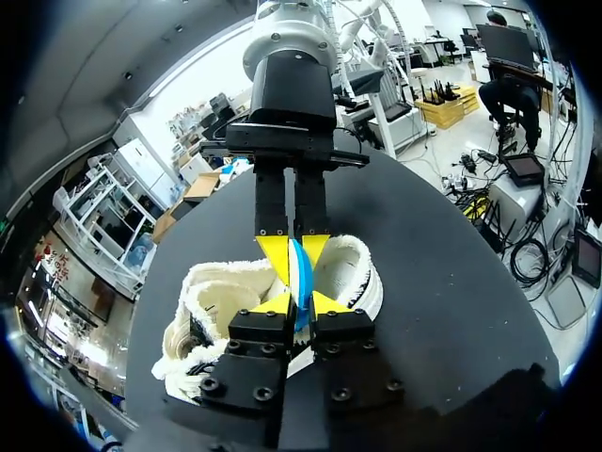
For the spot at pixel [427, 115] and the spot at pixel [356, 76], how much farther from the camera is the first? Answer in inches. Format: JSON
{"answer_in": 21.2}

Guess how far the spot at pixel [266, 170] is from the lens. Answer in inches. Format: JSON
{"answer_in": 5.3}

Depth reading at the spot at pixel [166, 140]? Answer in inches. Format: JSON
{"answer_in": 145.1}

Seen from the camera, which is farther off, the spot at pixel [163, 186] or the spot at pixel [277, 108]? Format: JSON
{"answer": "spot at pixel [163, 186]"}

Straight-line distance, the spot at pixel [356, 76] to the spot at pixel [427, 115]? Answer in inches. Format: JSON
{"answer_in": 42.7}

